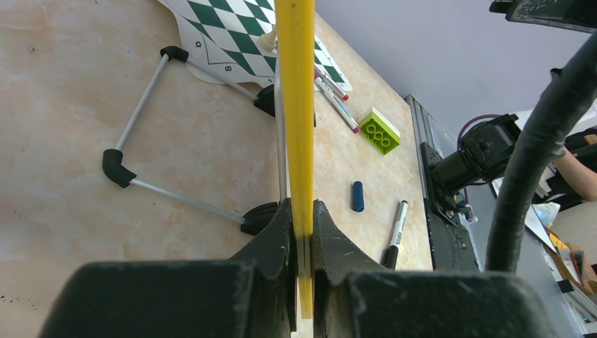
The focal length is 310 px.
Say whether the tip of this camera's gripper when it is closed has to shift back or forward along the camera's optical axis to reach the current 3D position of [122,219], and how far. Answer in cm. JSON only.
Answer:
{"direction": "forward", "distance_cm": 2.8}

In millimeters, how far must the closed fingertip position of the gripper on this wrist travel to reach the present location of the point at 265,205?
93

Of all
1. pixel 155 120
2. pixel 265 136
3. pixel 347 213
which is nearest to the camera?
pixel 155 120

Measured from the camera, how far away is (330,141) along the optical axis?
1.289 ft

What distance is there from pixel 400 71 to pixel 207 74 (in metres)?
0.592

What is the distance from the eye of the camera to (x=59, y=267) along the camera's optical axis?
0.147 metres

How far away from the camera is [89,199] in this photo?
0.171m

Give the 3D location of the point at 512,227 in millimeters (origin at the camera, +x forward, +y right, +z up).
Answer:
(87, 60, -17)

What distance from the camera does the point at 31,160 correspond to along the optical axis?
0.534 ft

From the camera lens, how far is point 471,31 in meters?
0.676

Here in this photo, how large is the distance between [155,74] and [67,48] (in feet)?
0.193

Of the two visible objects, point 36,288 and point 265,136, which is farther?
point 265,136

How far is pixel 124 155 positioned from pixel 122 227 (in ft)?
0.167

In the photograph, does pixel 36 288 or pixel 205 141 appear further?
pixel 205 141

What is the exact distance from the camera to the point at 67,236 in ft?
0.510

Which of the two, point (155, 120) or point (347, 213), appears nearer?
point (155, 120)

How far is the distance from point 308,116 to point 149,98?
212mm

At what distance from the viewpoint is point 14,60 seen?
0.606 ft

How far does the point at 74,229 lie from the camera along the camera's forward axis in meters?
0.159

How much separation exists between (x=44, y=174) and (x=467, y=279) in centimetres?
20.5

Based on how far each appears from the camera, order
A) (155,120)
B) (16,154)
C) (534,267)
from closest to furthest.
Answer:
(16,154) < (155,120) < (534,267)

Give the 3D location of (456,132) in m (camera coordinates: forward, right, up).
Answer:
(0.833, 0.421, 0.102)

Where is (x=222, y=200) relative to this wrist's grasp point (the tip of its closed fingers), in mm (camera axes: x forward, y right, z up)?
(83, -62, -5)

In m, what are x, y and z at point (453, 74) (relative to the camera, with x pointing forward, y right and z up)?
(0.741, 0.367, 0.233)

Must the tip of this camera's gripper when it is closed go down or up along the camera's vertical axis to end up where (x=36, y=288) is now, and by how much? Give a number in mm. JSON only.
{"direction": "down", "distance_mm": 35}

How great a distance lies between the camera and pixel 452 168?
20.63 inches

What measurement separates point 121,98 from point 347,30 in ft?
2.031
